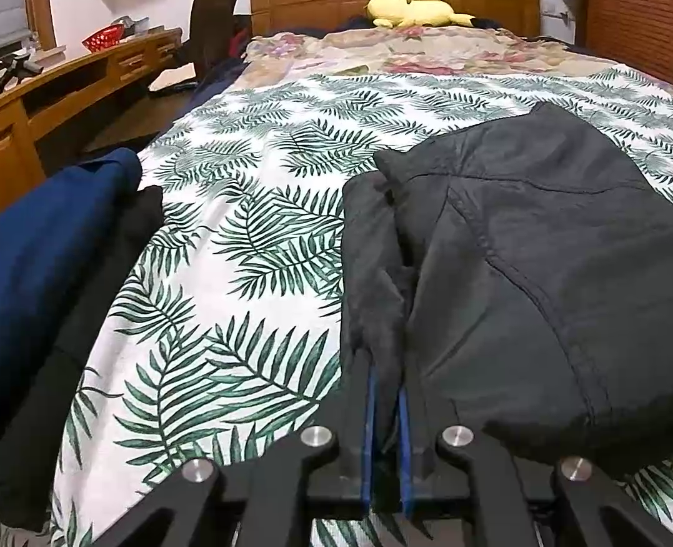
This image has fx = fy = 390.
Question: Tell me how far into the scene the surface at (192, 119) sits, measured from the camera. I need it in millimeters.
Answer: 775 mm

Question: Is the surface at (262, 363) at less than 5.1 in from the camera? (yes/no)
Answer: no

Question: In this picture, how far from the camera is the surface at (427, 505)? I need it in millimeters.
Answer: 62 mm

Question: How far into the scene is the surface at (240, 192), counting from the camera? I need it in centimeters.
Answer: 43.0 cm

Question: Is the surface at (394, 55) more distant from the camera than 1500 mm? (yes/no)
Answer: no

